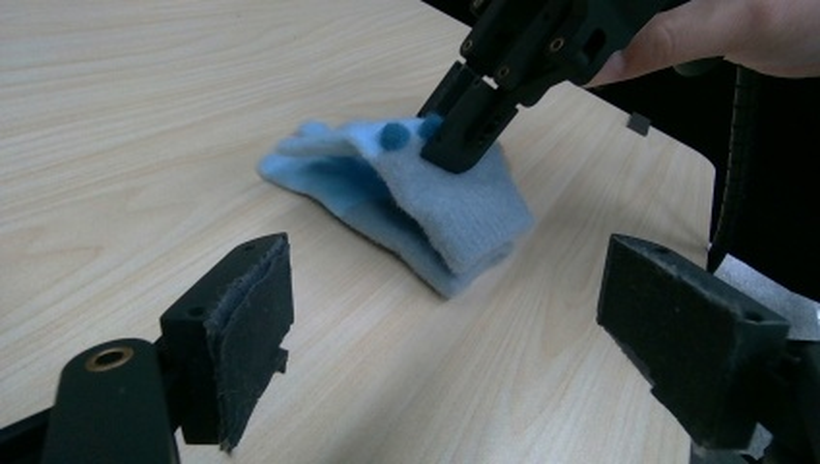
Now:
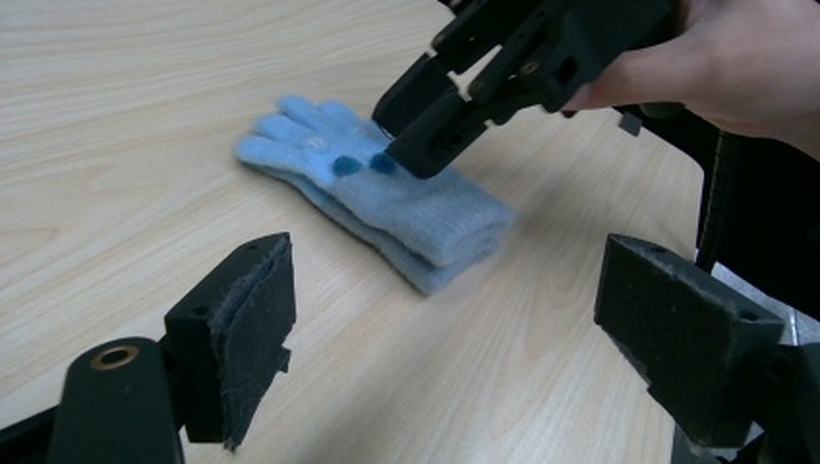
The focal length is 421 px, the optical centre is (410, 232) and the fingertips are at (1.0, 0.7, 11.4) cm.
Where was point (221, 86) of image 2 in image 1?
[241, 106]
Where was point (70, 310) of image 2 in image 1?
[116, 321]
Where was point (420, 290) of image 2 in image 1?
[440, 293]
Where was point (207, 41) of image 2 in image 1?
[226, 64]
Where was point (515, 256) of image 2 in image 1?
[529, 257]
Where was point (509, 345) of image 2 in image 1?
[526, 343]
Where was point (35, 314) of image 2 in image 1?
[86, 325]
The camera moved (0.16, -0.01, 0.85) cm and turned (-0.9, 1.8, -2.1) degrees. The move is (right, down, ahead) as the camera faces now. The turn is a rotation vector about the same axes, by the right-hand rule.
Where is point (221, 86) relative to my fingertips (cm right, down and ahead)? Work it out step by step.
Match in image 1: (241, 106)
Lens distortion: small
Corrected for the turn = (241, 106) rotated by (0.9, -1.8, 2.1) degrees = (230, 91)
Parallax in x = 230 - 221 = 9 px, too small to triangulate
Depth: about 24.0 cm
Right of the camera = (x - centre x) * depth / focal length = (221 - 410) * 24.0 / 421 = -10.8 cm
Down from the camera = (y - centre y) * depth / focal length = (86 - 232) * 24.0 / 421 = -8.3 cm
Offset = (right, down, depth) - fingertips = (-10.8, -8.3, 24.0) - (1.0, 0.7, 11.4) = (-11.8, -9.0, 12.6) cm
If I closed now, would that point be between the fingertips? no
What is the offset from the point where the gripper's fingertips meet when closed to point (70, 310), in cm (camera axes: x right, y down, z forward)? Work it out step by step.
Match in image 1: (116, 321)
Lens distortion: small
Corrected for the turn = (116, 321) rotated by (0.9, -1.8, 2.1) degrees = (94, 305)
Parallax in x = 94 - 70 = 24 px
Pixels from centre = 94 - 410 = -316 px
Depth = (focal length * move right - pixels from centre * move ahead) / parallax = (421 * 0.16 - (-316) * 0.85) / 24 = (67.36 - (-268.6)) / 24 = 335.96 / 24 = 14.0 cm
Right of the camera = (x - centre x) * depth / focal length = (70 - 410) * 14.0 / 421 = -11.3 cm
Down from the camera = (y - centre y) * depth / focal length = (310 - 232) * 14.0 / 421 = 2.6 cm
Offset = (right, down, depth) - fingertips = (-11.3, 2.6, 14.0) - (1.0, 0.7, 11.4) = (-12.3, 1.9, 2.6) cm
If I closed now, would that point be between the fingertips? no
